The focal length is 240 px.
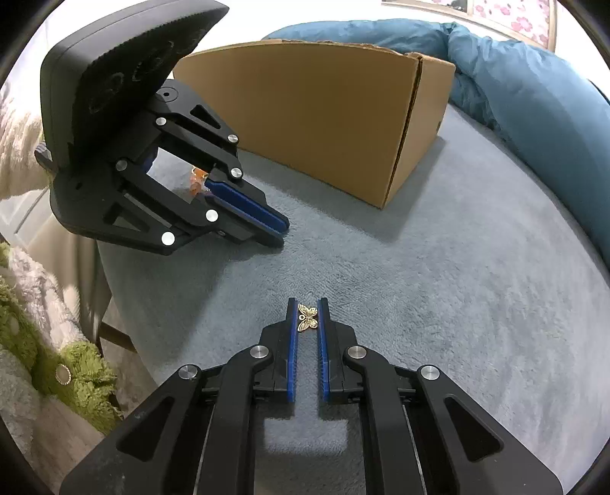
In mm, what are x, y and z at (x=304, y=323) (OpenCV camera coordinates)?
(-3, 36, 114)

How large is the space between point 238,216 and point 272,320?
2.39 inches

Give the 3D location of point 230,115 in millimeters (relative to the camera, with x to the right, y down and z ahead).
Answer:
(-78, -133, 192)

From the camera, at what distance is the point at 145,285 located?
0.124m

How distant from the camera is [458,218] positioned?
16.9cm

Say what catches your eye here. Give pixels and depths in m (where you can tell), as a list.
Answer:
- green shaggy rug [76,373]
- gold butterfly charm [307,317]: 0.116 m

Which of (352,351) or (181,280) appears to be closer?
(352,351)

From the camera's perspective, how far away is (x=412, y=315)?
11.8cm

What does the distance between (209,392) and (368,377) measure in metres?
0.053

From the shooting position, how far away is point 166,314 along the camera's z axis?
113mm

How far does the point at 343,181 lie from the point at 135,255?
16.5 centimetres

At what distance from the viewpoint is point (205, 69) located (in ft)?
0.526

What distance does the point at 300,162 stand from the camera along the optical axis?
0.609ft

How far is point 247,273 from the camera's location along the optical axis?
132 millimetres

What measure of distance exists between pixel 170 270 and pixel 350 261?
0.373ft

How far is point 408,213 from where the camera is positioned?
0.554ft

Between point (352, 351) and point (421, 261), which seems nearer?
point (352, 351)

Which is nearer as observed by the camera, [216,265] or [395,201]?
[216,265]
